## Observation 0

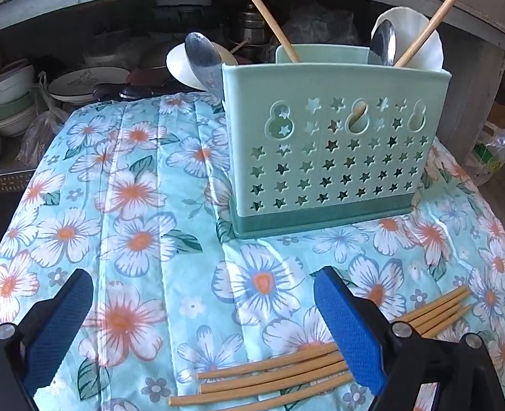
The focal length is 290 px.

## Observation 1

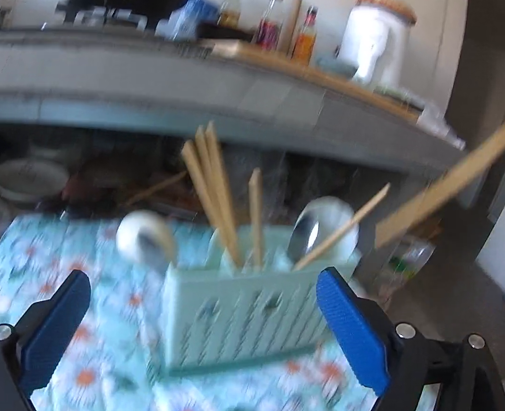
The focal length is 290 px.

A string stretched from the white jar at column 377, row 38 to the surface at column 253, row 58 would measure 0.585 meters.
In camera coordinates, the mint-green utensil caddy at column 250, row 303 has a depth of 0.232 meters.
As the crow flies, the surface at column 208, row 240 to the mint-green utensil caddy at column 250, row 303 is 0.237 meters.
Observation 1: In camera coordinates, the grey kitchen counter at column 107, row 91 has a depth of 0.268 meters.
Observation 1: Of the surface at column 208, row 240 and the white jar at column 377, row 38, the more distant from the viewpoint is the white jar at column 377, row 38.
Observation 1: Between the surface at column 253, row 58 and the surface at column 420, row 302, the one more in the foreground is the surface at column 253, row 58.
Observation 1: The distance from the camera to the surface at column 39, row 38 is 0.205 meters.
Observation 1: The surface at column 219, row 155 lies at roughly 0.228 meters from the camera.
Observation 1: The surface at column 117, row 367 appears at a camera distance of 0.230 meters.
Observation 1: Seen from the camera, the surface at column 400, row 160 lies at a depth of 0.564 meters.
